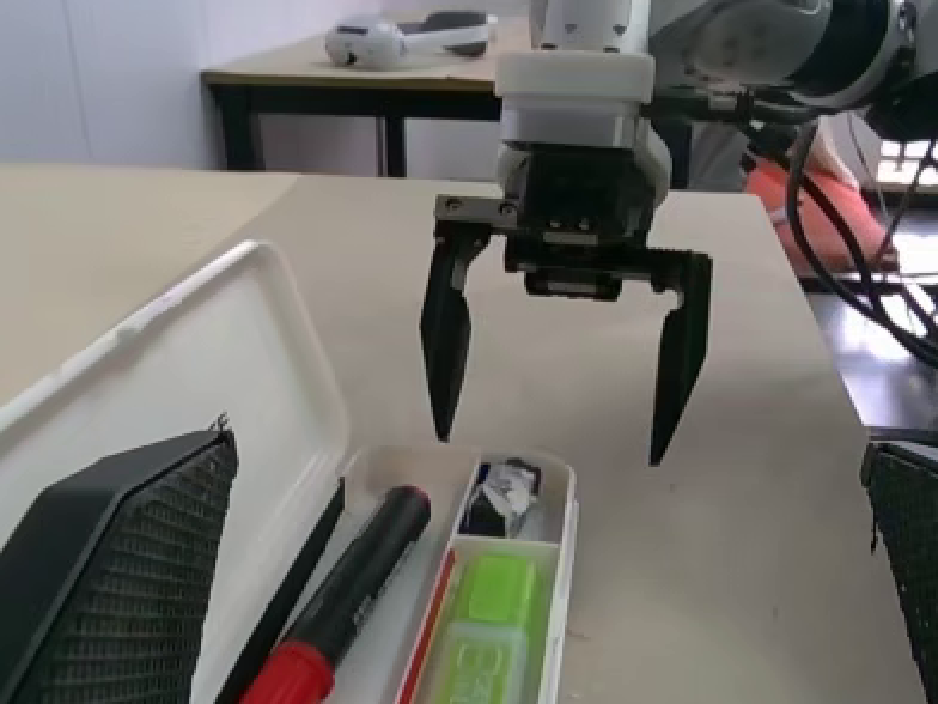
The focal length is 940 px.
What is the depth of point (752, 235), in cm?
70.2
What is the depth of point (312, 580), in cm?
30.7
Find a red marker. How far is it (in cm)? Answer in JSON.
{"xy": [293, 681], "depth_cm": 24.7}
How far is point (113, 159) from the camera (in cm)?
108.0
